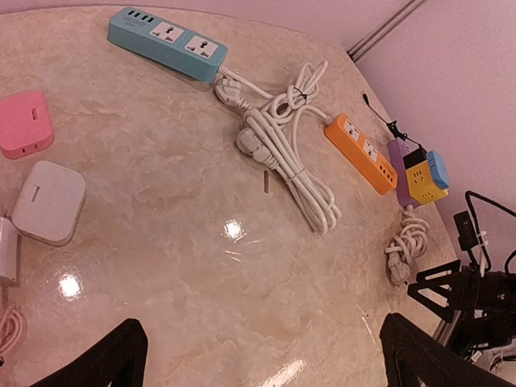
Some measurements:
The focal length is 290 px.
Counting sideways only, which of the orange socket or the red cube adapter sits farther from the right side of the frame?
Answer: The red cube adapter
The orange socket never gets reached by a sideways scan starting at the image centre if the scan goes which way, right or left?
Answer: Left
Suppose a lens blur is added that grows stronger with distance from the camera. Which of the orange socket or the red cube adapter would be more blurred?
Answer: The orange socket
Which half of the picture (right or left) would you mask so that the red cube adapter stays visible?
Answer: Right
